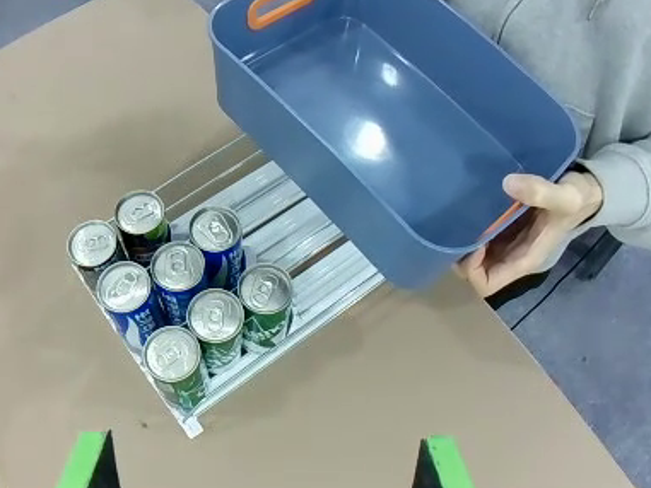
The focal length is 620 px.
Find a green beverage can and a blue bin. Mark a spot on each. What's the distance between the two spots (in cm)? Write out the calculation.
Green beverage can: at (265, 289), depth: about 56.6 cm
Blue bin: at (390, 110), depth: about 53.8 cm
Offset across the image: about 19.9 cm
Depth offset = 56.6 - 53.8 = 2.8 cm
Distance = sqrt(offset across the image^2 + depth offset^2) = sqrt(19.9^2 + 2.8^2) = 20.1 cm
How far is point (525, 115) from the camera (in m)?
0.48
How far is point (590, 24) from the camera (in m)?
0.47
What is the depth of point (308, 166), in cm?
47.5
